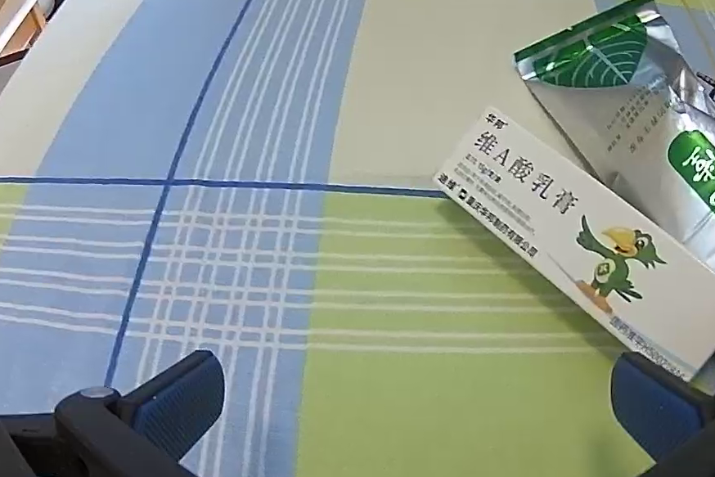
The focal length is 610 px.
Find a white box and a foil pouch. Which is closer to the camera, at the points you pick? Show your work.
White box: at (610, 258), depth: about 20.1 cm
Foil pouch: at (615, 80), depth: about 26.1 cm
Depths: 20.1 < 26.1
Closer: white box
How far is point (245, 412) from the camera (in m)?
0.191
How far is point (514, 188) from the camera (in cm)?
22.4
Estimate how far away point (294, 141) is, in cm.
27.4
